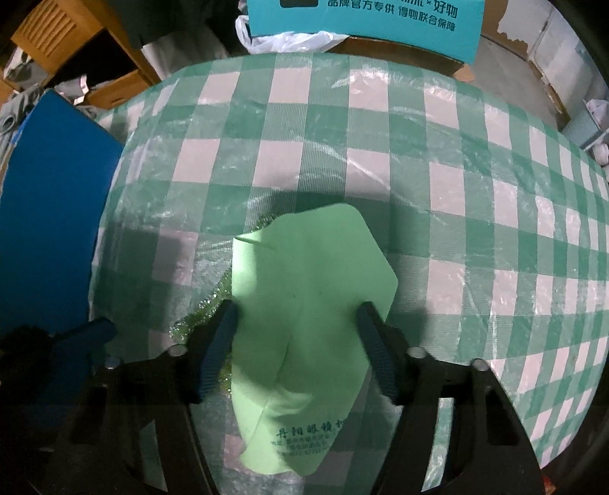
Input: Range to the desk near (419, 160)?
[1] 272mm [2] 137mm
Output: 2
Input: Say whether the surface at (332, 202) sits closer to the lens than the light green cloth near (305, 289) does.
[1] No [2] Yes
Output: 1
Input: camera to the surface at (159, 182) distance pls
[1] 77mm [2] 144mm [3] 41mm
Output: 2
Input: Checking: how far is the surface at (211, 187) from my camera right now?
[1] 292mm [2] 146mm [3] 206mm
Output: 2
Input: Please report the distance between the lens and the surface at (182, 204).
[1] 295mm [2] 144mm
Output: 2
